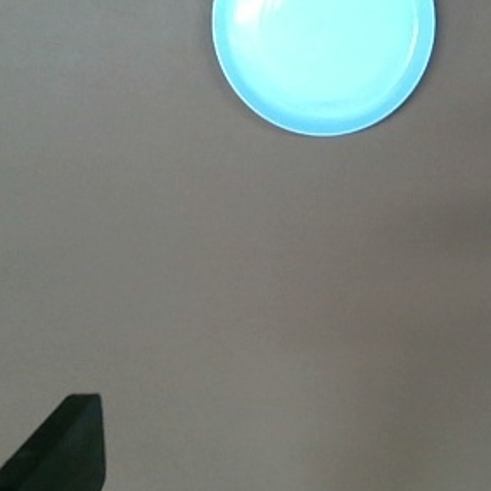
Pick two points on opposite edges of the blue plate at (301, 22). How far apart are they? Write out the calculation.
True size: about 18.6 cm
Opposite edges: (213, 22), (434, 22)
Size in pixels = 434 - 213 = 221 px
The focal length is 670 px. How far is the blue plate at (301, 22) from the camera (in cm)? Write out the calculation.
Distance = focal length * true size / size in pixels = 670 * 18.6 / 221 = 56.4 cm
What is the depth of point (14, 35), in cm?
58.1
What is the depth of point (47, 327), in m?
0.635
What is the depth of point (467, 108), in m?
0.586
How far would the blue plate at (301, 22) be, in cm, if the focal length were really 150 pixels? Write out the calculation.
Distance = focal length * true size / size in pixels = 150 * 18.6 / 221 = 12.6 cm
